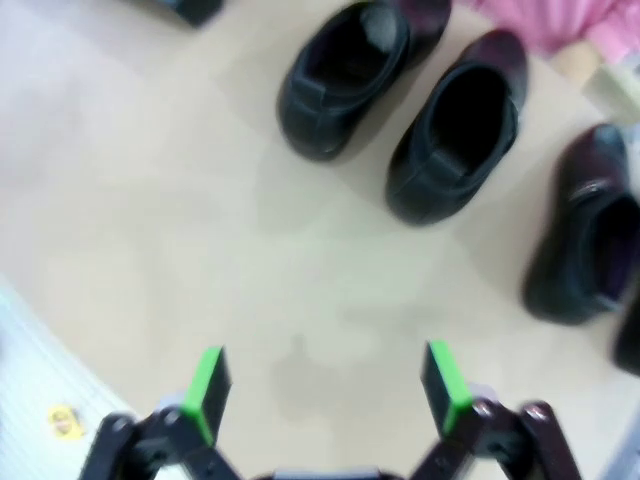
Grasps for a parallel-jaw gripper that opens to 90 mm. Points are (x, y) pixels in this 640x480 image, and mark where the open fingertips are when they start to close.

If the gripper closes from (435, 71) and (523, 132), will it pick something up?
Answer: Yes

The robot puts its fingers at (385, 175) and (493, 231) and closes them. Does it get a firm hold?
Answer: No

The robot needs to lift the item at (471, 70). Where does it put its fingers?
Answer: [[435, 71], [521, 138]]

